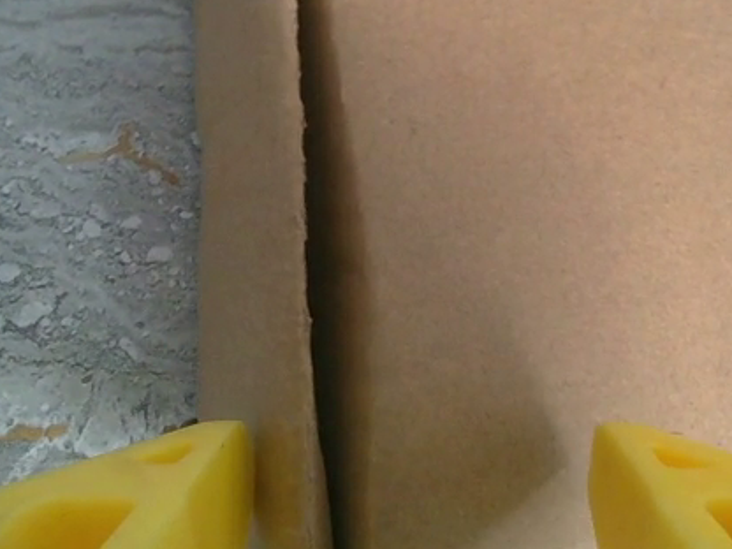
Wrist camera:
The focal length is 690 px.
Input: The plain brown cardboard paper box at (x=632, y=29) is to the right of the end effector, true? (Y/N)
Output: Y
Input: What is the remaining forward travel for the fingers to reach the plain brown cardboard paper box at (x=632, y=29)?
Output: I'd say 0.069 m.
